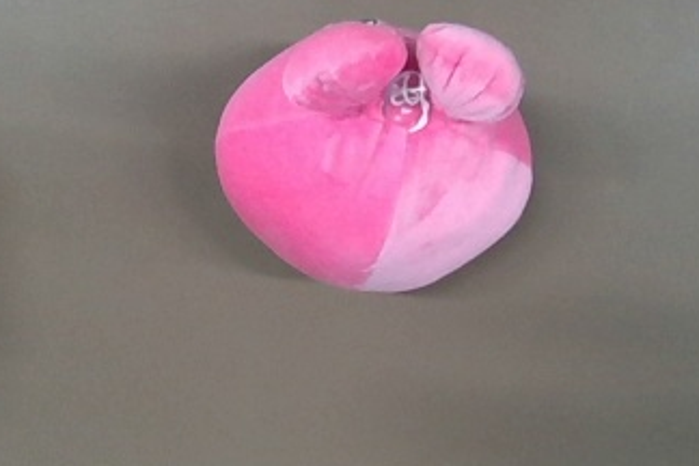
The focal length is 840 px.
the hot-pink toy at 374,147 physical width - 17.9 centimetres
